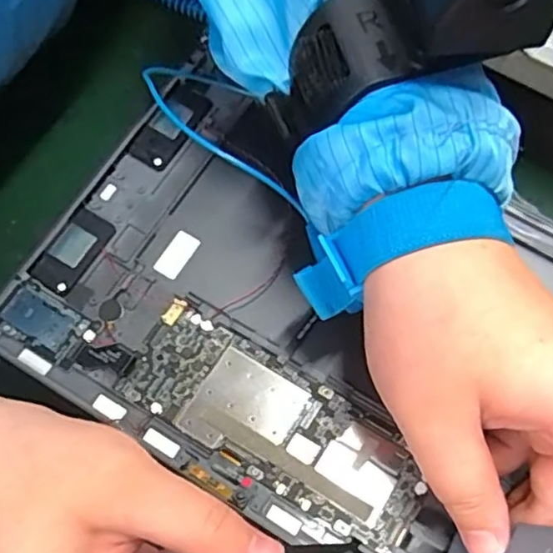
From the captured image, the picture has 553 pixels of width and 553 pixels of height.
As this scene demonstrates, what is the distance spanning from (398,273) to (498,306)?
0.030m

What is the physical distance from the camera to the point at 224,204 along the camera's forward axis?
0.285 meters

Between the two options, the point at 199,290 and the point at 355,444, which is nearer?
the point at 355,444

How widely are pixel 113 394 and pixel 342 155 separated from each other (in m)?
0.126

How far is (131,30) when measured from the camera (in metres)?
0.334

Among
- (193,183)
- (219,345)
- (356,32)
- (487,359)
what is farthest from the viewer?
(193,183)

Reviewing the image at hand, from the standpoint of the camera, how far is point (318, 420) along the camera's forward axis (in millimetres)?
242

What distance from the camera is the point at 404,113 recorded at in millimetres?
194

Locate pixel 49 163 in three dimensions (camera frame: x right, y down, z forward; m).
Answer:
(-0.104, -0.049, 0.309)

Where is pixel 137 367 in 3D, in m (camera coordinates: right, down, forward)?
(-0.055, 0.037, 0.252)

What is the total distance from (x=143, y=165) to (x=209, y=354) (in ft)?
0.300

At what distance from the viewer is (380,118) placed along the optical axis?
19.6 cm

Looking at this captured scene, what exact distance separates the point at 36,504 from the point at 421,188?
0.472ft

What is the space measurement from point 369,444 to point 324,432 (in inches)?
0.70

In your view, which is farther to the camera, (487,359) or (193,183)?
(193,183)

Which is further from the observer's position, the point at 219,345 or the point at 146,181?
the point at 146,181

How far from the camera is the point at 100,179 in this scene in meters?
0.289

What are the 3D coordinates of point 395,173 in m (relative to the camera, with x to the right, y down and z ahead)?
(0.035, -0.028, 0.193)

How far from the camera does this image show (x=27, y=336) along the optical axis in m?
0.259

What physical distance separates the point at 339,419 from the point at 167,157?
13.7 centimetres

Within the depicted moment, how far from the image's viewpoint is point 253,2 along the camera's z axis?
9.59 inches

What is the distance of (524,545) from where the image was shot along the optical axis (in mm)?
184

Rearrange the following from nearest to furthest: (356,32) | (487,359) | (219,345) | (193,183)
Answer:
(487,359) → (356,32) → (219,345) → (193,183)
